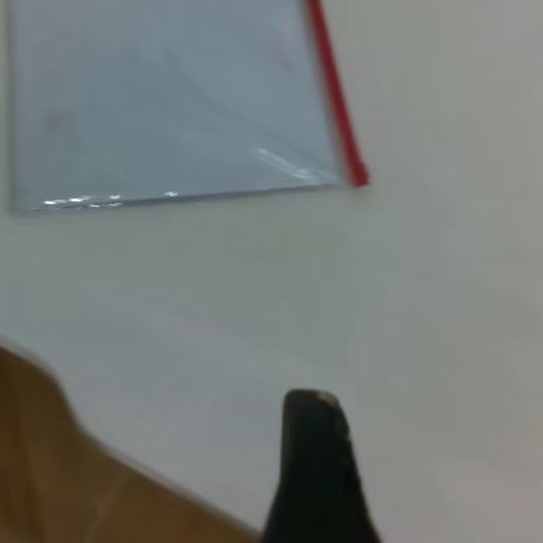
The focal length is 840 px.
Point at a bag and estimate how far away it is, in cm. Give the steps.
Pixel: (153, 47)
Edges: (8, 48), (329, 40)
Apparent span = √((329 - 8)² + (48 - 40)²) = 321 px
Actual span ≈ 23.4 cm
Distance from the camera = focal length · actual span / apparent span = 840 · 23.4 / 321 = 61.2 cm
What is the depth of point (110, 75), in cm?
59.7
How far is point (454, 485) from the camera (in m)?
0.47
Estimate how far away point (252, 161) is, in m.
0.57
